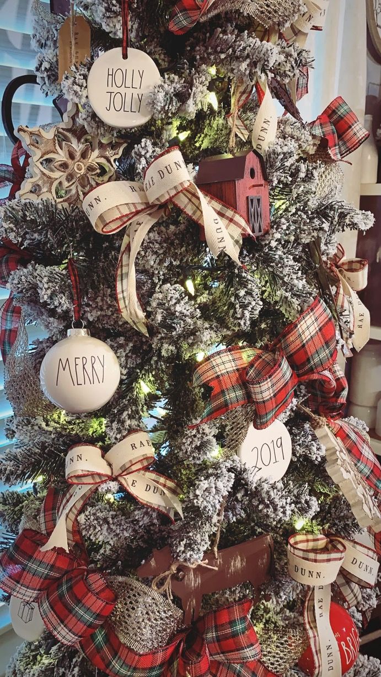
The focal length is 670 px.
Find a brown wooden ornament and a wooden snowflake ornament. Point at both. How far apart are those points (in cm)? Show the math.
Brown wooden ornament: pixel (214, 579), depth ≈ 86.9 cm
Wooden snowflake ornament: pixel (66, 160), depth ≈ 77.3 cm
Gap across the image ≈ 54.6 cm
Depth gap = 86.9 − 77.3 = 9.6 cm
Total distance = √(gap across the image² + depth gap²) = √(54.6² + 9.6²) = 55.4 cm
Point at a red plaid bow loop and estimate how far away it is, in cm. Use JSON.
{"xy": [277, 371], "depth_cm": 78.1}
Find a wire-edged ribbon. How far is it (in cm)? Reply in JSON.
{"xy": [148, 211], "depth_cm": 76.0}
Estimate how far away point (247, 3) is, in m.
0.761
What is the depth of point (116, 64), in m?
0.748
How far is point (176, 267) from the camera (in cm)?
83.8
